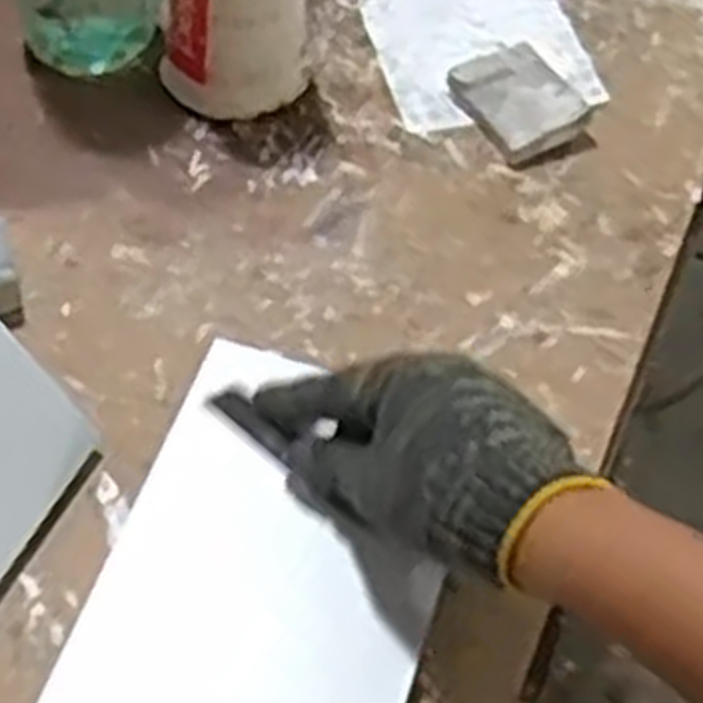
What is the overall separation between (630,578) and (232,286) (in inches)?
11.05

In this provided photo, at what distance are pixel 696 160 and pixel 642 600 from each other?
0.344m

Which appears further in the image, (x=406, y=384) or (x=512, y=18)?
(x=512, y=18)

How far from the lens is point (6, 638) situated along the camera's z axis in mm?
582

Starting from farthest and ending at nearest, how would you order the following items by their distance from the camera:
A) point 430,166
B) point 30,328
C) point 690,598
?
point 430,166
point 30,328
point 690,598

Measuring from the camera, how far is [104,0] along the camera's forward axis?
2.441 ft

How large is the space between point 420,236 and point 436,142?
7.0 centimetres

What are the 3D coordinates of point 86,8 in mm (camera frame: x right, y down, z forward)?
(-143, -185, 745)

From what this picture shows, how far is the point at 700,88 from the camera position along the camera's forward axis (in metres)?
0.797

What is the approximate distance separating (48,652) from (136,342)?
16.2cm

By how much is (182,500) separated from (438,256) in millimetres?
191

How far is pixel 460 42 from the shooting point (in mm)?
811

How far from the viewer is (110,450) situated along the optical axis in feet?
2.098

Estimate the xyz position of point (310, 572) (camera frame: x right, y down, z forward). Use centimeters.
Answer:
(-1.7, 9.3, 59.7)

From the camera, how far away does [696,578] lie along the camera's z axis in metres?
0.486

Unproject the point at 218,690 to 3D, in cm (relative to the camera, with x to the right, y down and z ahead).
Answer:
(-5.3, 13.5, 56.5)

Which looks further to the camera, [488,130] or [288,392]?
[488,130]

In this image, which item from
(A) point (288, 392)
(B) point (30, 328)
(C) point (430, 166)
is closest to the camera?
(A) point (288, 392)

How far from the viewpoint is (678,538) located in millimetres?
505

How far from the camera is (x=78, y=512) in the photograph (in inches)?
24.52

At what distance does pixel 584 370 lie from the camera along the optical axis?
2.240 ft

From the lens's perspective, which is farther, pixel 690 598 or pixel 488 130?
pixel 488 130

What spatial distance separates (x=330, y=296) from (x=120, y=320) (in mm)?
105
